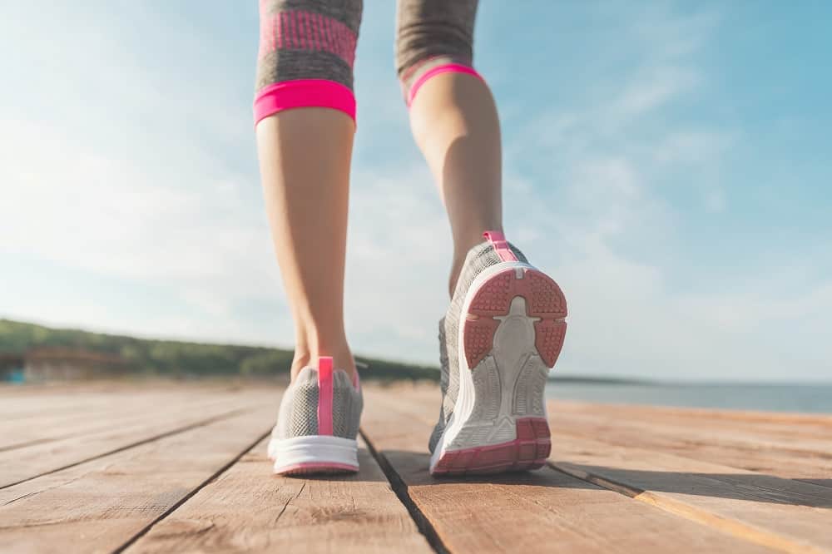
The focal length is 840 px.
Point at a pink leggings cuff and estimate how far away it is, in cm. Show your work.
Location: (304, 97)
Endpoints: (255, 100), (353, 95)
Size in the image = √((353 - 255)² + (100 - 95)²) = 98 px
Real size ≈ 9.3 cm
Distance from the camera = focal length × real size / size in the image = 840 × 9.3 / 98 = 79.7 cm
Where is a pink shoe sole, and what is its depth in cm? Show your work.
Location: (483, 346)
Endpoints: (495, 472), (525, 268)
Size in the image = √((525 - 495)² + (472 - 268)²) = 206 px
Real size ≈ 17.6 cm
Distance from the camera = focal length × real size / size in the image = 840 × 17.6 / 206 = 71.8 cm
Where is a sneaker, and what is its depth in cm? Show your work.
Location: (497, 364)
Endpoints: (483, 472), (512, 244)
Size in the image = √((512 - 483)² + (472 - 244)²) = 230 px
Real size ≈ 19.7 cm
Distance from the camera = focal length × real size / size in the image = 840 × 19.7 / 230 = 71.9 cm
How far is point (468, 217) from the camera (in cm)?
79.5
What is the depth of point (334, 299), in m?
0.793
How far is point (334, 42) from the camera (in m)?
0.829
